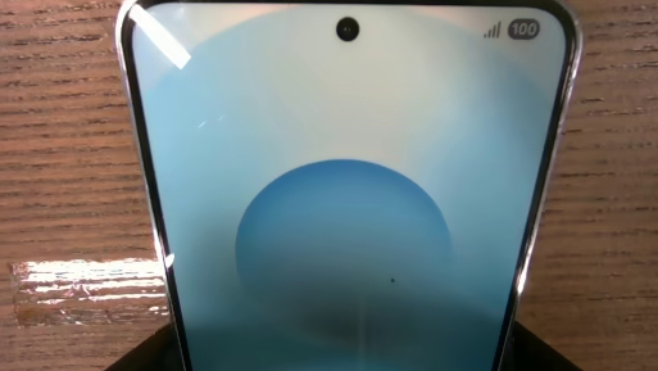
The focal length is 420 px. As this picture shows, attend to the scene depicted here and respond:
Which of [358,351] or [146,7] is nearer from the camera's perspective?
[146,7]

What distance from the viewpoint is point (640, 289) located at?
0.095 m

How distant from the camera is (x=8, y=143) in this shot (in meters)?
0.080

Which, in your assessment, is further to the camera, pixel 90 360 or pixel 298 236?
pixel 90 360

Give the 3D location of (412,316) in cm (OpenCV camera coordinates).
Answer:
(1.7, 2.7, 8.4)

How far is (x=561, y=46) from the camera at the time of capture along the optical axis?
65 mm

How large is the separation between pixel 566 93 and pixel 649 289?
0.198ft

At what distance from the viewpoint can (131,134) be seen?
0.258 ft

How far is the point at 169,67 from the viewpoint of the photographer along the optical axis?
6.7 cm

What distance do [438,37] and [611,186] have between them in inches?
2.05

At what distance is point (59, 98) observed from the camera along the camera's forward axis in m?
0.076

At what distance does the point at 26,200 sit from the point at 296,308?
0.058 meters

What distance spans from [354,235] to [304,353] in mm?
31

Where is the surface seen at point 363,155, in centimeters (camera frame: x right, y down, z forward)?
(0.6, -0.5, 7.2)

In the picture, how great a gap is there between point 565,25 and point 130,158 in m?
0.080

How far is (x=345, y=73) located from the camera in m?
0.066

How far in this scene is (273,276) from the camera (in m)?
0.081

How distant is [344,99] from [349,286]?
0.037 metres

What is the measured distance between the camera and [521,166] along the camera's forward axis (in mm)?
72

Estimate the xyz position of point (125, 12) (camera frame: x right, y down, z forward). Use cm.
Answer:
(-3.4, -2.9, 7.0)

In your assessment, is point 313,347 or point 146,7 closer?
point 146,7
